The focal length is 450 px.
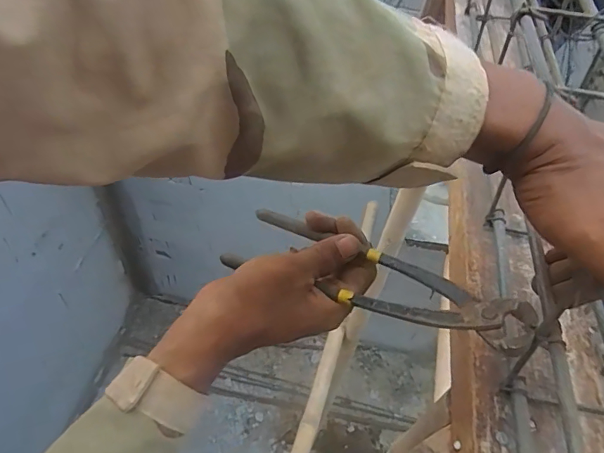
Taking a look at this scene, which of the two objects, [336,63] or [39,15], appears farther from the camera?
[336,63]

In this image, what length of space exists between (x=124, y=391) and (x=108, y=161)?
0.174 meters

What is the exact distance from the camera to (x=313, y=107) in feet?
0.650

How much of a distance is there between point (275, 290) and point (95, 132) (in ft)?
0.501

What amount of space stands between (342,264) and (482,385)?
13.4 centimetres

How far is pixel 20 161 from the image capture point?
0.588 ft

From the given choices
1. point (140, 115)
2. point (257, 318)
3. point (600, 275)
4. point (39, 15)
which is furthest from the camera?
point (257, 318)

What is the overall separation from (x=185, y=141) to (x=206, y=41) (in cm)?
4.2

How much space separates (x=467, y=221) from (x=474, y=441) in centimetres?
20.3

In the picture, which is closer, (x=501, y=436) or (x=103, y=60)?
(x=103, y=60)

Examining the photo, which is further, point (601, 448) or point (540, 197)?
point (601, 448)

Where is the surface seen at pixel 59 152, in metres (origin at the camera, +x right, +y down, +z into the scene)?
(-0.096, -0.029, 0.183)

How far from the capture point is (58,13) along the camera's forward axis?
15.5 centimetres

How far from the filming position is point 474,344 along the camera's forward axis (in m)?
0.351

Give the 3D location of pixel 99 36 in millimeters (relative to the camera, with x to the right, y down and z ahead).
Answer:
(-73, -69, 165)

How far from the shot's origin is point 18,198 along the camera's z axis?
215.7 cm

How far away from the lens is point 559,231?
0.723 feet

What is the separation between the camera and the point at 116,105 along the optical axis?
0.599 feet

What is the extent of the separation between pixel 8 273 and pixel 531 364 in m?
2.563

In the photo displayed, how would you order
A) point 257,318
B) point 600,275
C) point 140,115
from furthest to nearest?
point 257,318 → point 600,275 → point 140,115

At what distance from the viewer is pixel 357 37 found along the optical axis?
19.8 cm

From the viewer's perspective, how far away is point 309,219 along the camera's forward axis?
1.184ft

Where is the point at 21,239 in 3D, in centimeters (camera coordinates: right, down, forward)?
(-139.4, 6.3, 230.1)
